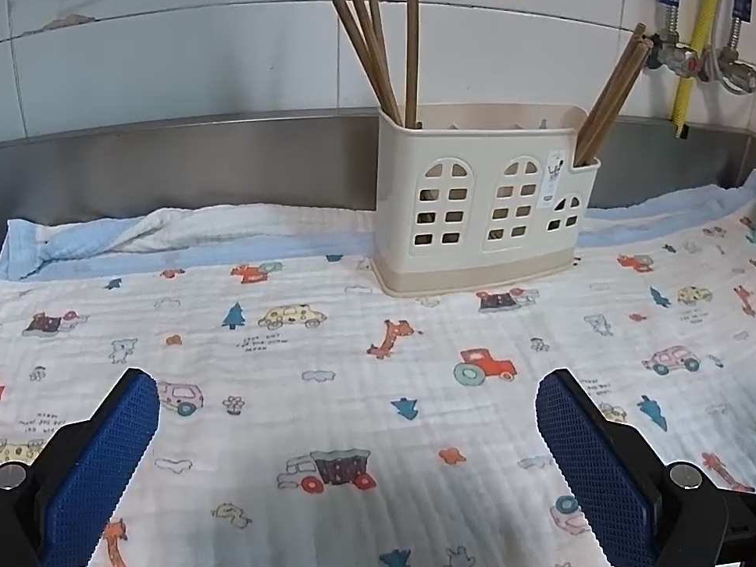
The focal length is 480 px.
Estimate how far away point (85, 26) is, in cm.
37.6
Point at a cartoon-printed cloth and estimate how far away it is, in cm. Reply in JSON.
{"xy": [347, 542], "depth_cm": 20.9}
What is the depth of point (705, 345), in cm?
32.1
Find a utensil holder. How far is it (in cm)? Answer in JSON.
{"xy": [482, 201], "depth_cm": 35.5}
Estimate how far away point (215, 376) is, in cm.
30.7
